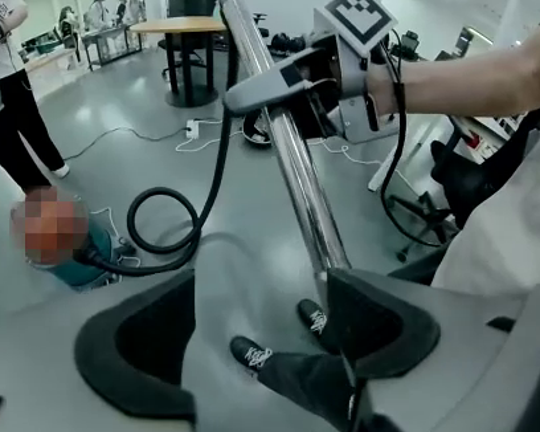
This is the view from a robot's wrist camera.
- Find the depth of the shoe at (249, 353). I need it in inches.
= 28.3
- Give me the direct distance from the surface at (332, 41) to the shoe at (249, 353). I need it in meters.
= 0.908
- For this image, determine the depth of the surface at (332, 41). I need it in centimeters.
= 13.4
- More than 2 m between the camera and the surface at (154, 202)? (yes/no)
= No.
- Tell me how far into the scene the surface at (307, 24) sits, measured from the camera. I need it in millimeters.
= 2561
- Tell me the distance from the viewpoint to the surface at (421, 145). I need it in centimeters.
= 198.7
